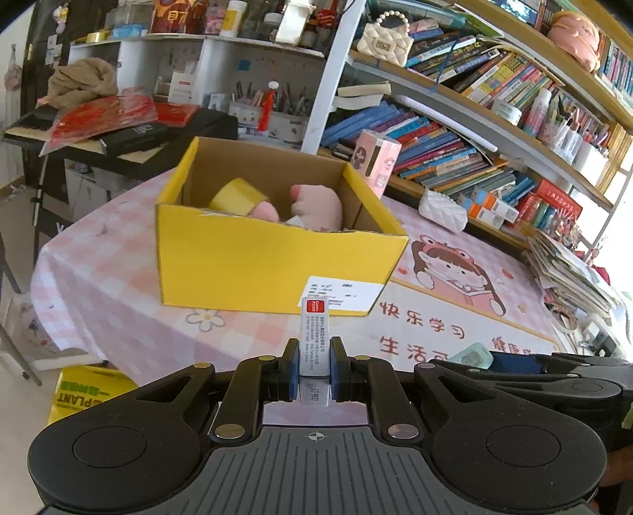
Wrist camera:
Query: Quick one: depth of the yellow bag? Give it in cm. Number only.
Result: 68.9
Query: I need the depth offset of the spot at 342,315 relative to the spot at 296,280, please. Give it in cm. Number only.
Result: 5.2
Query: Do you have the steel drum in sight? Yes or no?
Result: no
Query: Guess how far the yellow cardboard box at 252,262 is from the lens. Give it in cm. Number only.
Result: 26.0
